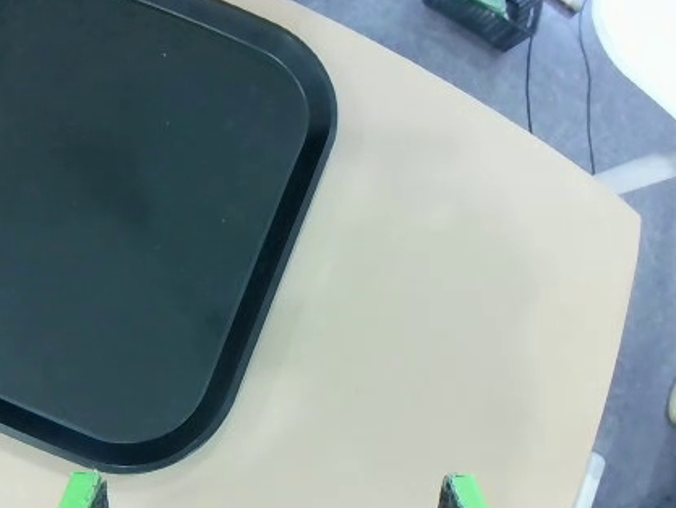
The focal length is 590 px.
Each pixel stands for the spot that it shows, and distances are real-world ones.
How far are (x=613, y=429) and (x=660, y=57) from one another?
4.185 feet

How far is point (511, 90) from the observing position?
61.29 inches

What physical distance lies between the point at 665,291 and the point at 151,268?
5.688 ft

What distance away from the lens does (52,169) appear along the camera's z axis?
287 millimetres

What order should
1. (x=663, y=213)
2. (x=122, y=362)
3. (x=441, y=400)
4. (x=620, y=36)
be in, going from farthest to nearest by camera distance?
1. (x=663, y=213)
2. (x=620, y=36)
3. (x=441, y=400)
4. (x=122, y=362)

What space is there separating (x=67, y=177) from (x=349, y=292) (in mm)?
171

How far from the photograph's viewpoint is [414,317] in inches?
13.72

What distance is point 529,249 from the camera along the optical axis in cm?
38.7

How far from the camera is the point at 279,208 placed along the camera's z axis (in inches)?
12.84

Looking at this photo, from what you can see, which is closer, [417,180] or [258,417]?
[258,417]

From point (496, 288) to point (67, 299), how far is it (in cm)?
26.0

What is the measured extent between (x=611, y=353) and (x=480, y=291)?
129 mm

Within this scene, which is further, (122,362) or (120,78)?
(120,78)

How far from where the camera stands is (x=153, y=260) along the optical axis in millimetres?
298

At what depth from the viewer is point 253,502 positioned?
0.298 meters

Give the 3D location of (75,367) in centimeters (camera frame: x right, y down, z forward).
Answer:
(-13.4, 5.7, 27.5)

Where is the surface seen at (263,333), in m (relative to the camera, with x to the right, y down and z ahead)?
(-0.041, 0.043, 0.316)

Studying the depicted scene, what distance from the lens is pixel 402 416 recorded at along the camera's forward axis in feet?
1.103

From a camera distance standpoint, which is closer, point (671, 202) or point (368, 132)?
point (368, 132)

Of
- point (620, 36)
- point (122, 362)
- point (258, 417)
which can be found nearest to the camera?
point (122, 362)

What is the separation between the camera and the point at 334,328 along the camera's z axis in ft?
1.083

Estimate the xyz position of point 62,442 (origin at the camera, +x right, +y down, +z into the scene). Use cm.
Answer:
(-13.7, 9.3, 25.9)

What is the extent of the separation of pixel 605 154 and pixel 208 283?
64.90 inches
